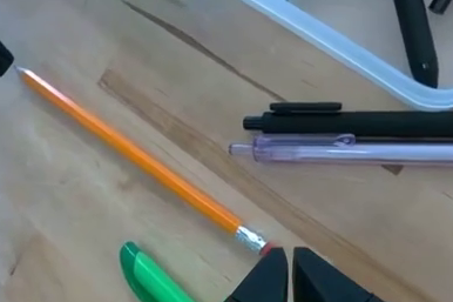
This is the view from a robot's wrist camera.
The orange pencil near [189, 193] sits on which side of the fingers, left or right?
left
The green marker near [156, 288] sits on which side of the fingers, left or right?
left
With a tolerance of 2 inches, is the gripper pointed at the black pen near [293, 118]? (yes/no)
yes
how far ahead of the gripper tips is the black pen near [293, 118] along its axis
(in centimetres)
about 6.4 centimetres
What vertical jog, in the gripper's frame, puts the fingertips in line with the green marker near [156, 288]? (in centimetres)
4.3 centimetres down
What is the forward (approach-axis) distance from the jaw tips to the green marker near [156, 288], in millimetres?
about 55 millimetres
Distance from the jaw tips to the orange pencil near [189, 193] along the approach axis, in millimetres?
about 72 millimetres
